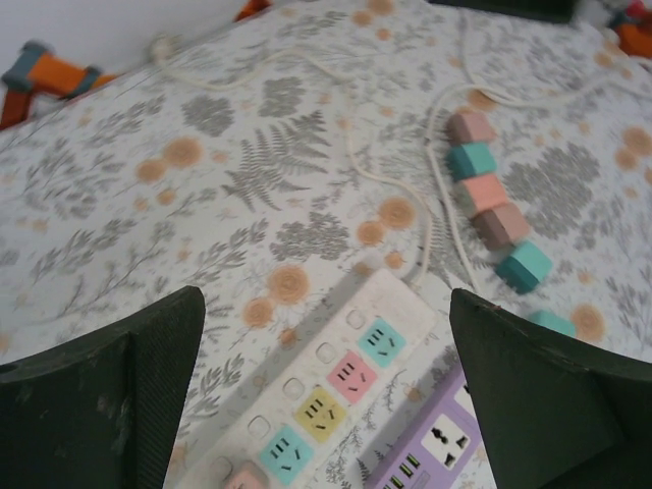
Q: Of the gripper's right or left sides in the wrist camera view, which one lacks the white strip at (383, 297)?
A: left
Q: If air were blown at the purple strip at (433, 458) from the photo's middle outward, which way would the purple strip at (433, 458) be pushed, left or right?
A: right
